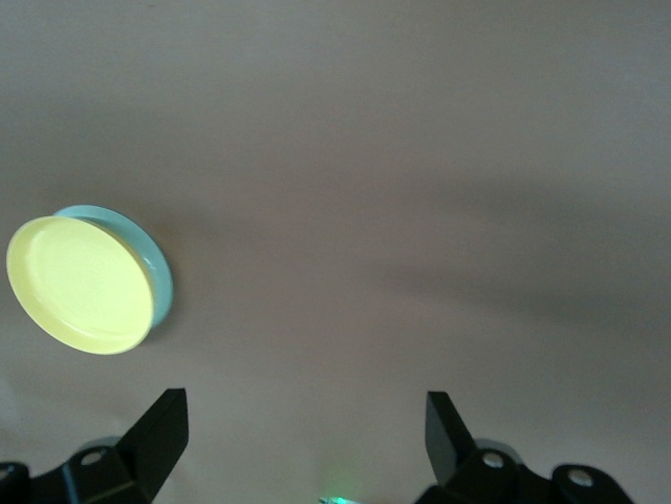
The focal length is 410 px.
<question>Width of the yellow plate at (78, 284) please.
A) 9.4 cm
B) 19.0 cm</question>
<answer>B)</answer>
